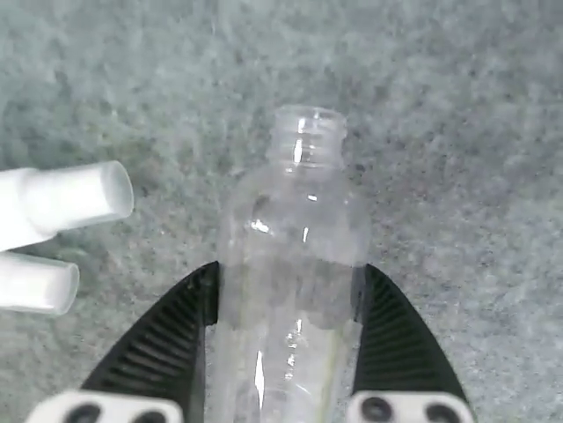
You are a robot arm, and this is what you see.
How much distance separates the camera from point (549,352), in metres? approximately 0.152 metres
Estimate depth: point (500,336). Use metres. approximately 0.148 metres
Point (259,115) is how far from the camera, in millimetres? approximately 117 millimetres
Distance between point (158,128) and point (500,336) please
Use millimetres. approximately 140 millimetres
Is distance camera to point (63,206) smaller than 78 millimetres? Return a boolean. false
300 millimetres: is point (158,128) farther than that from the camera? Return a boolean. false
